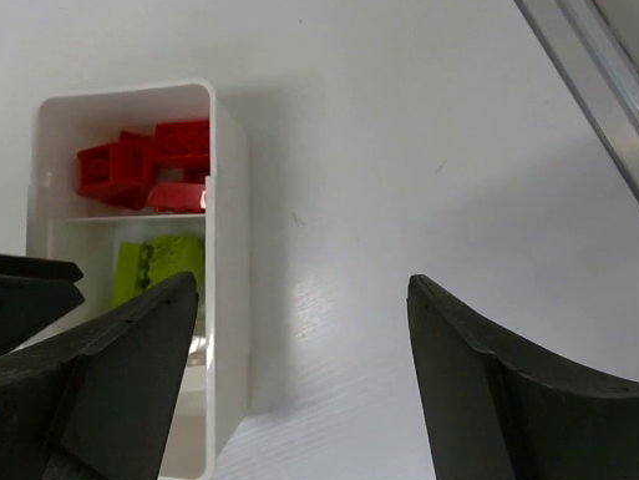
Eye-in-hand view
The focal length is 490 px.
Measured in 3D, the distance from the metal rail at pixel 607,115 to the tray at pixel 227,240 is 29.9 centimeters.
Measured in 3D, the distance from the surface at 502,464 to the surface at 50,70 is 51.3 centimeters.
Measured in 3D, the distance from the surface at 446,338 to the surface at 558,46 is 35.5 centimeters.
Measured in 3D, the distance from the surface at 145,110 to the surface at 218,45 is 9.9 centimeters.
